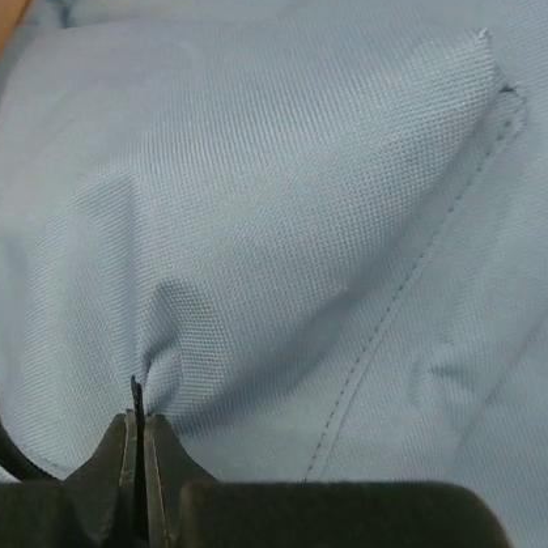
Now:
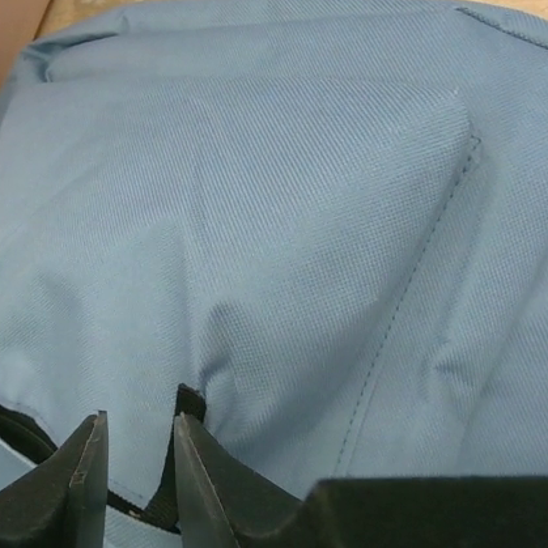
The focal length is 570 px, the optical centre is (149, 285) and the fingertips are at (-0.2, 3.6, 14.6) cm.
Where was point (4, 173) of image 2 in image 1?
[3, 124]
